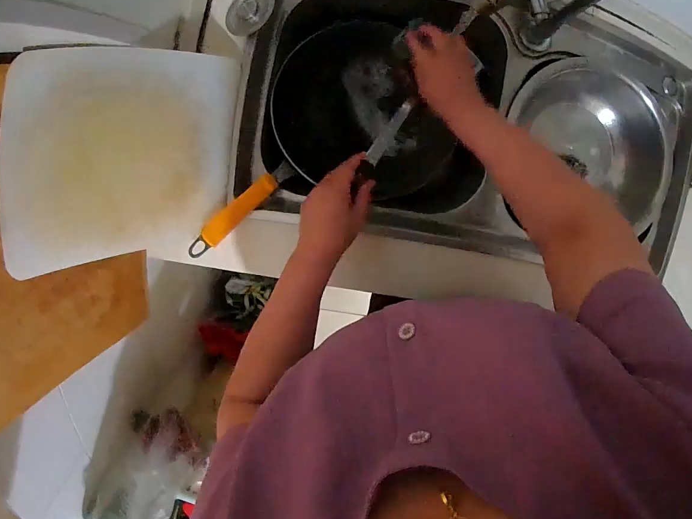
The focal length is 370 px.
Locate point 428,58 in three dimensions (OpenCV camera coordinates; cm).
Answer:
(9.3, -26.0, 41.0)

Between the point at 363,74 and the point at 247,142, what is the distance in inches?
11.20

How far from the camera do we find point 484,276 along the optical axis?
470 millimetres

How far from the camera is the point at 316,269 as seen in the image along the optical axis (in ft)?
1.324

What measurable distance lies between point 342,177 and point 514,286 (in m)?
0.265

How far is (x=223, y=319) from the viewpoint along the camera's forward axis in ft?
3.915

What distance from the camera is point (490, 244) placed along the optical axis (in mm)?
491

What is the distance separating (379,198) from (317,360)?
0.437 m

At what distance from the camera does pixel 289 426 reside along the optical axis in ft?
0.813

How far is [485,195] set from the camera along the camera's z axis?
526 mm

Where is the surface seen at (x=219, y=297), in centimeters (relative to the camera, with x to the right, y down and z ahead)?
(-41.3, 11.4, 114.1)

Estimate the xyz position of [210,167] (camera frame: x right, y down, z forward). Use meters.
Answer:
(-0.198, -0.133, 0.493)

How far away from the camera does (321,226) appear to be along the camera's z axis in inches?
16.15

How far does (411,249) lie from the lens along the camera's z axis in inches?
20.00

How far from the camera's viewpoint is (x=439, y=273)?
1.593ft
